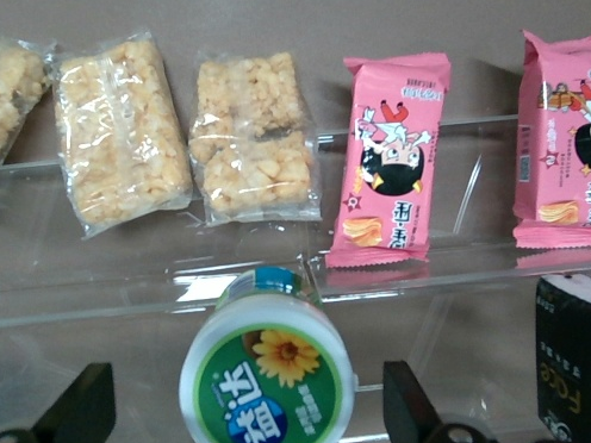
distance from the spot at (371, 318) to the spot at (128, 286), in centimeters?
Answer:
16.5 cm
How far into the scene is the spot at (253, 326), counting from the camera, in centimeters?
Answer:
14.3 cm
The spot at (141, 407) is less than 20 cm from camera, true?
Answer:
nope
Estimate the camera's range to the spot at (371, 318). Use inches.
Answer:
12.4 in
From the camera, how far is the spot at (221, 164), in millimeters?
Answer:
254 mm
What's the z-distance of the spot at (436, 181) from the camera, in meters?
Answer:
0.311 m
